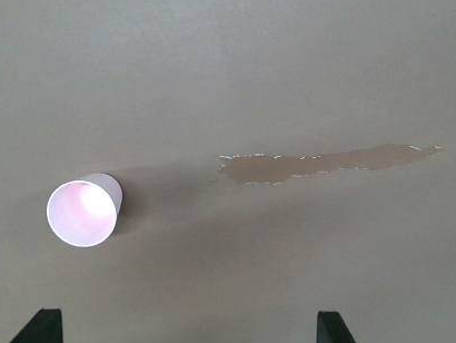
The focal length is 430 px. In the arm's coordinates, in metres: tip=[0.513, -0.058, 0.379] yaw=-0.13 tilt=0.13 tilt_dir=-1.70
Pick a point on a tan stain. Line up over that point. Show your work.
Tan stain: pixel (256, 168)
Where the gripper would land: (210, 139)
Error right in the picture ≈ 0.058 m
Error up in the picture ≈ -0.040 m
Picture right, in the arm's axes = (cos(yaw), sin(yaw)) = (cos(-0.13), sin(-0.13)) = (0.992, -0.130)
Picture up, in the arm's axes = (-sin(yaw), cos(yaw)) = (0.130, 0.992)
Move = error right × picture right + error up × picture up = 0.058 × (0.992, -0.130) + (-0.040) × (0.130, 0.992) = (0.052, -0.047) m
Target = tip + move = (0.513, -0.058) + (0.052, -0.047) = (0.565, -0.105) m
Length of the move = √(0.052² + (-0.047)²) = 0.070 m
Lined up already (within 0.02 m)? 0.070 ≥ 0.02, so no
